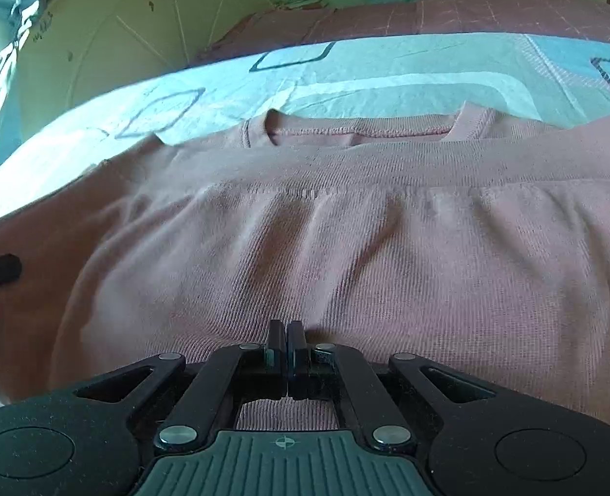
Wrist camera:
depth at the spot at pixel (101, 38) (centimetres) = 90
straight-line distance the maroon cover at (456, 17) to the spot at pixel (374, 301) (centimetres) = 127
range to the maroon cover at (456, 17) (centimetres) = 99
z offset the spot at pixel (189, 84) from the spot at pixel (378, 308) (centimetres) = 31
